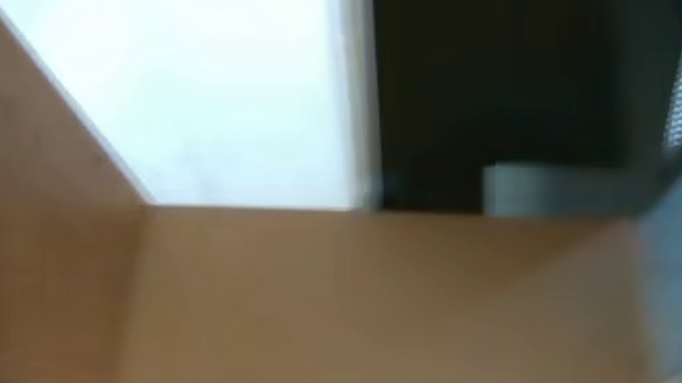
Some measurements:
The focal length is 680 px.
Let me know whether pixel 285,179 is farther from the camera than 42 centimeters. yes
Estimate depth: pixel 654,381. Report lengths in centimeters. Somewhere near 97 centimeters.
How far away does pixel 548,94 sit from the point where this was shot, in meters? Approximately 0.81 meters.
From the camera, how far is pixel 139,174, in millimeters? Roughly 1032 millimeters.
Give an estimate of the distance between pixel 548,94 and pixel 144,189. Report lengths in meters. roughly 0.63 meters
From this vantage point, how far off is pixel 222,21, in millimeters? Roughly 681 millimeters from the viewpoint.
